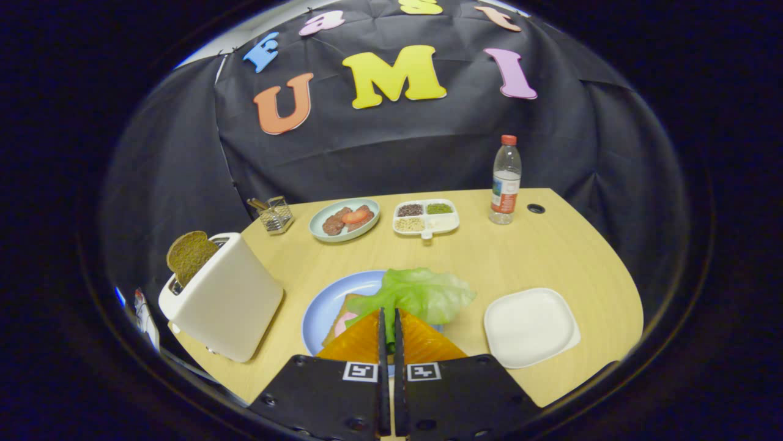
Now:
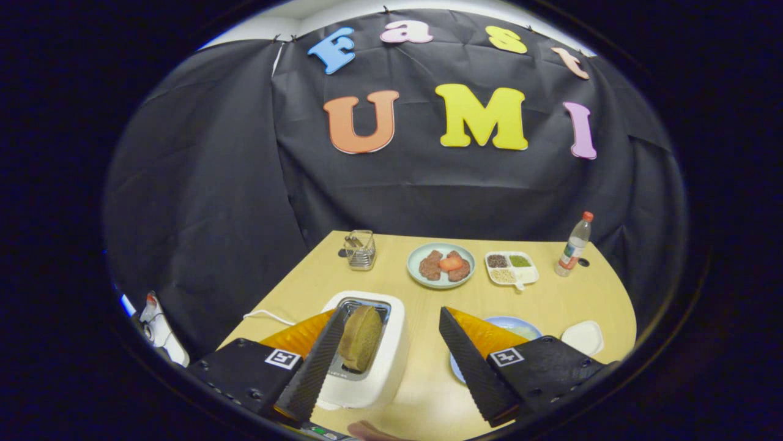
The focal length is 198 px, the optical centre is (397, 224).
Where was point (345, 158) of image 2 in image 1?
[274, 139]
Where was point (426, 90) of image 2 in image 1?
[336, 65]
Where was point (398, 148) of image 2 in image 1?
[316, 120]
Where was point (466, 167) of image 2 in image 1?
[382, 124]
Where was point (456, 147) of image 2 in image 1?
[368, 107]
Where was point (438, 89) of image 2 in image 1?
[345, 61]
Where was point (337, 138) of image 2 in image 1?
[265, 123]
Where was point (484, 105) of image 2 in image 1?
[391, 64]
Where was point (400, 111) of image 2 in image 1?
[315, 88]
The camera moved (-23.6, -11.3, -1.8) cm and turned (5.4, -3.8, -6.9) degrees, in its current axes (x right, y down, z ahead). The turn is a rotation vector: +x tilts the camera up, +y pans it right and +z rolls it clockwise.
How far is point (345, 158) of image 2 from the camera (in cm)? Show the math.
Match in image 1: (274, 139)
Lens distortion: too large to triangulate
Depth by eye ≈ 76.0 cm
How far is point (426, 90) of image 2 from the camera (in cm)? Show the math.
Match in image 1: (336, 65)
Lens distortion: too large to triangulate
Depth by eye ≈ 58.1 cm
